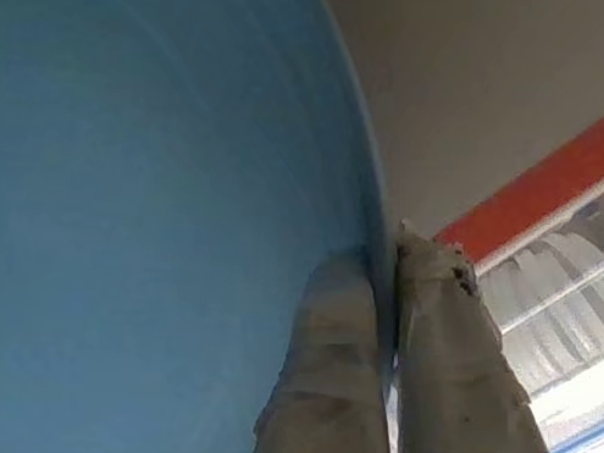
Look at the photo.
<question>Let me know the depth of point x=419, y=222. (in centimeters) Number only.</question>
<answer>15.2</answer>
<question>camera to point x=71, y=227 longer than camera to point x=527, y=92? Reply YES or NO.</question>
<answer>YES</answer>
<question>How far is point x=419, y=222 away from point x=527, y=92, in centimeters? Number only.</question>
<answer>3.1</answer>
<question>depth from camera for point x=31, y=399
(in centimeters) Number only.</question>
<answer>18.3</answer>
